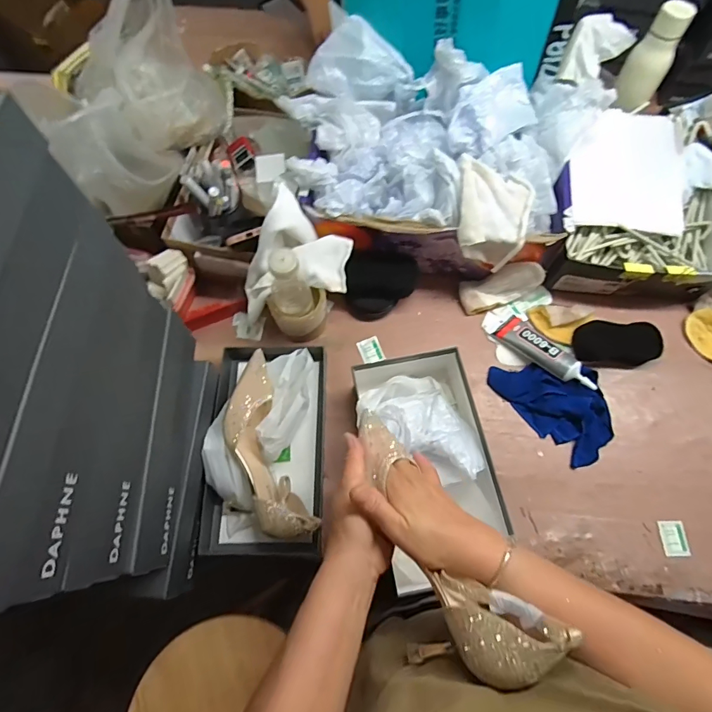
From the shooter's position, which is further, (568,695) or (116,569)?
(116,569)

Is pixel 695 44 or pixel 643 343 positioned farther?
pixel 695 44

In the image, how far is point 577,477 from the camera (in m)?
0.62

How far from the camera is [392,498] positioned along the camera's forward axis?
0.39 meters

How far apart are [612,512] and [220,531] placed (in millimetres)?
559

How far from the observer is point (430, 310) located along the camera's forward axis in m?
0.73

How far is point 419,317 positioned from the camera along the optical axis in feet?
2.38

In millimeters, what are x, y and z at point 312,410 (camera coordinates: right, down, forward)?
(-69, 86, 676)

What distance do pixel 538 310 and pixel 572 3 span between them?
0.43 m

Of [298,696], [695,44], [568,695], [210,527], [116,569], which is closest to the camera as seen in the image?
[568,695]

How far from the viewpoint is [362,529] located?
1.237 ft

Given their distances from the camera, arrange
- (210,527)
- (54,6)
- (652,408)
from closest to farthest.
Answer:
(210,527) → (652,408) → (54,6)

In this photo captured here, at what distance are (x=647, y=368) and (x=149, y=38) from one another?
2.996 ft

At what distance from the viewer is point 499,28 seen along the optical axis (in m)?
0.63

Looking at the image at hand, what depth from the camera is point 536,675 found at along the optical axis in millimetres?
290

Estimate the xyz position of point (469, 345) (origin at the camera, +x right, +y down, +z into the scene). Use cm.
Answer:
(18.8, -1.7, 70.5)

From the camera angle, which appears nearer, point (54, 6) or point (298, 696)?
point (298, 696)

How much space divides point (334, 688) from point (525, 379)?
49.7 cm

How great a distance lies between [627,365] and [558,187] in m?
0.31

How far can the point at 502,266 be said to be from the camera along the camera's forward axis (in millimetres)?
651

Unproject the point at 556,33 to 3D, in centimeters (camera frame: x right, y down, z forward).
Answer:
(29.7, -47.9, 63.1)

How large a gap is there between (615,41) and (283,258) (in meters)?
0.69

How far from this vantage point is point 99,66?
0.63 m
